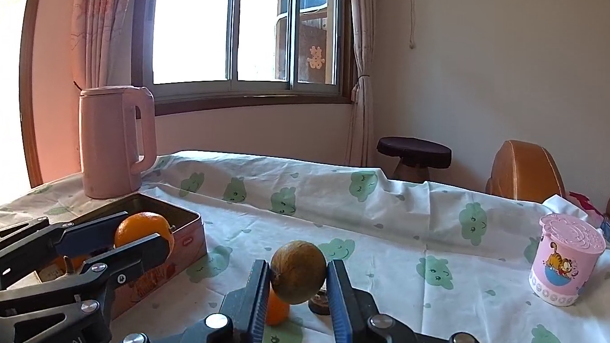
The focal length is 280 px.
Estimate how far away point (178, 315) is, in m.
0.220
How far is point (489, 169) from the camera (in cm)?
192.2
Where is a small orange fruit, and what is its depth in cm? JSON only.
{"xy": [142, 224], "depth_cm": 14.9}
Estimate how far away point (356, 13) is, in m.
1.892
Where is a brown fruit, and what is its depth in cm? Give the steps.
Position in the image: (298, 265)
Opposite edges: (298, 240), (298, 303)
Span in the image = 303 − 240 = 63 px
Real span ≈ 2.8 cm
Depth = focal length × real span / span in the image = 280 × 2.8 / 63 = 12.4 cm
